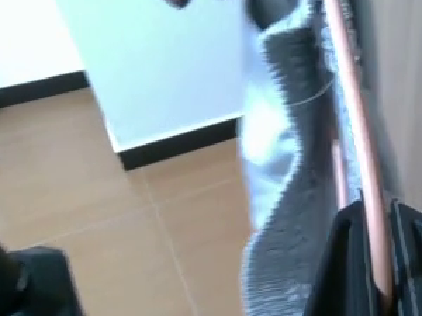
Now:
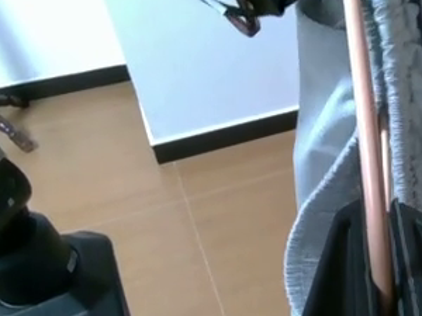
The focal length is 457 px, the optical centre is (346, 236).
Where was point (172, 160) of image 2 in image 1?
[139, 166]
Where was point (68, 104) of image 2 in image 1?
[27, 113]
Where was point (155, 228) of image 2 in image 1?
[124, 236]
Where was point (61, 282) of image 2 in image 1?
[12, 302]
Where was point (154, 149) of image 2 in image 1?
[119, 156]
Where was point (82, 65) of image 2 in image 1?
[39, 72]
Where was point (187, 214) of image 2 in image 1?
[157, 220]
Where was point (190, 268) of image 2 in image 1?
[162, 276]
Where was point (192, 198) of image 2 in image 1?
[161, 204]
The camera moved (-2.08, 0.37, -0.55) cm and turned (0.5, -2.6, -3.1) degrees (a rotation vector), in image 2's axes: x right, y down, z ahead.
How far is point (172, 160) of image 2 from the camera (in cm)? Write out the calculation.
In image 1: (139, 166)
Lens distortion: small
With the camera's turn undone = (139, 166) rotated by (-0.5, 2.6, 3.1) degrees = (168, 161)
Disparity in x = 168 − 172 = -4 px, too small to triangulate
Depth ≈ 188.7 cm
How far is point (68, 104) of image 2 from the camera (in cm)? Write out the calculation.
In image 1: (27, 113)
Lens distortion: too large to triangulate
Depth ≈ 218.4 cm
